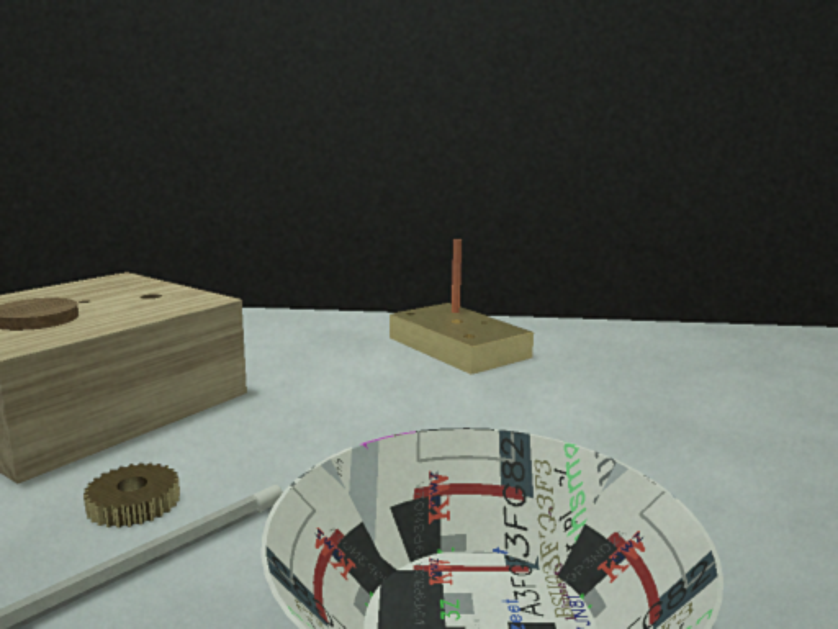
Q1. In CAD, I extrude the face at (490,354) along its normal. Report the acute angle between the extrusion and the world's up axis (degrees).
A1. 90

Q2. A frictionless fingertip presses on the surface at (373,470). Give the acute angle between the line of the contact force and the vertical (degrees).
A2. 52

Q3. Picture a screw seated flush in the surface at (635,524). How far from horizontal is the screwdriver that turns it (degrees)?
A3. 38

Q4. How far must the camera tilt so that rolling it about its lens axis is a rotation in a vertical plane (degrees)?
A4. 16

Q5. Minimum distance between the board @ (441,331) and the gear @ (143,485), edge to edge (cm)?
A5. 19.7

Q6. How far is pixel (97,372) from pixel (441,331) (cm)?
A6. 21.5

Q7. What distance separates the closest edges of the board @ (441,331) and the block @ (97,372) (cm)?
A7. 12.8

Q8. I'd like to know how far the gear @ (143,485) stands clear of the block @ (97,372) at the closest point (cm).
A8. 3.5

